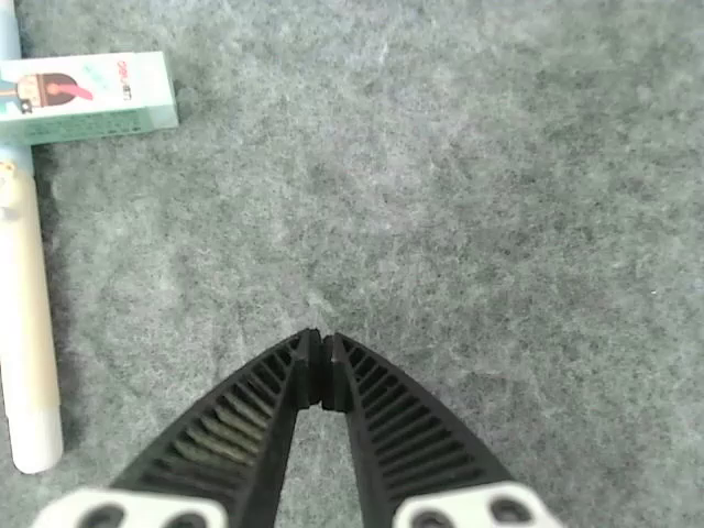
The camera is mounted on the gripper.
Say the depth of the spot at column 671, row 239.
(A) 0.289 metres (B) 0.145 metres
B
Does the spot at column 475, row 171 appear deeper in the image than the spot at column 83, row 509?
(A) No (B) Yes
B
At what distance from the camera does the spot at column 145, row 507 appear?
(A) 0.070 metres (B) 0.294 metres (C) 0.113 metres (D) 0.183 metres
A
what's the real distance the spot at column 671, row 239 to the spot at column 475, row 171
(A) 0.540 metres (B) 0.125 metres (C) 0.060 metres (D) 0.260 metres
C
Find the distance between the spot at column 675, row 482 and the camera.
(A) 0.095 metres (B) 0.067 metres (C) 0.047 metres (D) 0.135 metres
D
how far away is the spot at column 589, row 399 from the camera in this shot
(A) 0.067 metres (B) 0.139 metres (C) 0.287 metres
B
